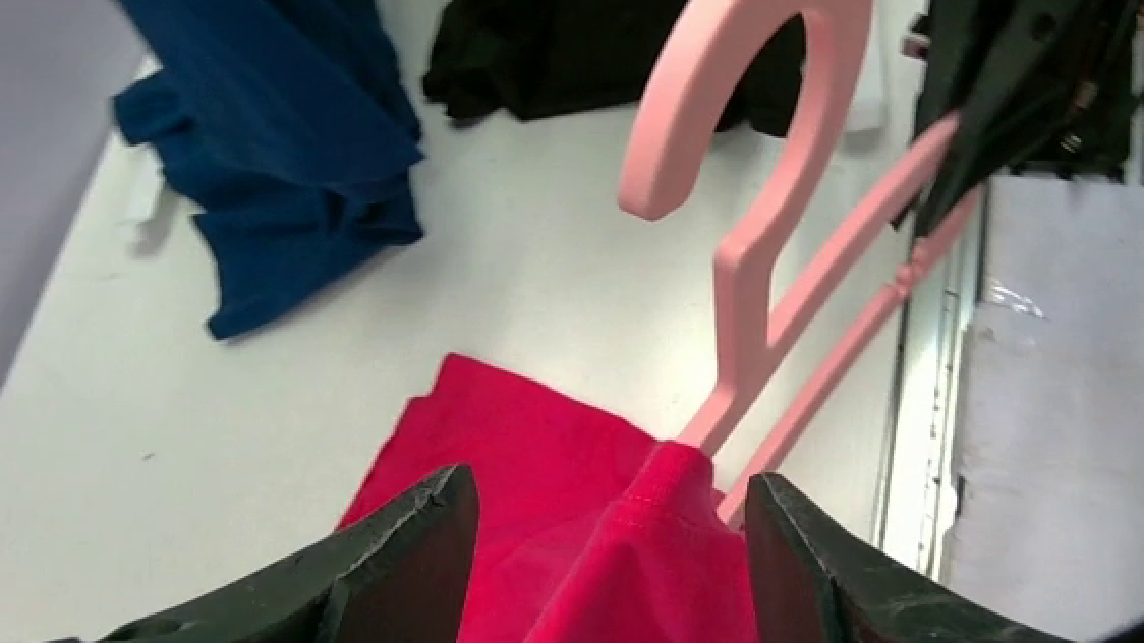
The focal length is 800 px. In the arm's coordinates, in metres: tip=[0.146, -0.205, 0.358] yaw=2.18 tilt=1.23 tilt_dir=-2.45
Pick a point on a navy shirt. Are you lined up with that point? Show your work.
Navy shirt: at (265, 108)
Spot straight below the gripper: (760, 619)
Gap right in the picture ≈ -0.224 m
Gap up in the picture ≈ 0.240 m
Picture right, in the arm's axes = (cos(yaw), sin(yaw)) = (cos(2.18), sin(2.18)) = (-0.572, 0.820)
Picture up, in the arm's axes = (-sin(yaw), cos(yaw)) = (-0.820, -0.572)
Move = gap right · picture right + gap up · picture up = -0.224 · (-0.572, 0.820) + 0.240 · (-0.820, -0.572) = (-0.069, -0.321) m
Goal = tip + move = (0.146, -0.205) + (-0.069, -0.321) = (0.077, -0.526) m
Distance to move = √((-0.069)² + (-0.321)²) = 0.328 m
Lined up (within 0.02 m)? 0.328 ≥ 0.02, so no
